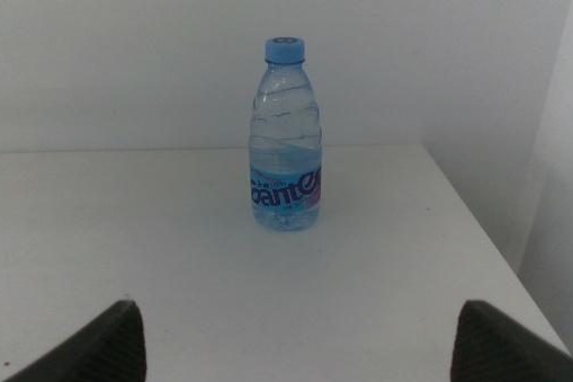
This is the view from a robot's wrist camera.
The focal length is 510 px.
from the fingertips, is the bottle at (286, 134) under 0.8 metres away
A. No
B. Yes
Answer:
B
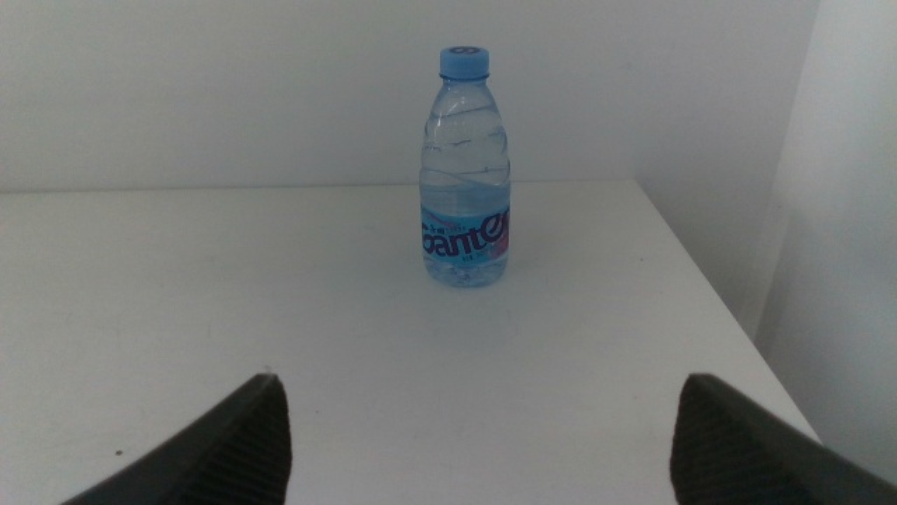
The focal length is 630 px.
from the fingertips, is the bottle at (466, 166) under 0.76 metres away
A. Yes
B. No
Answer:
A
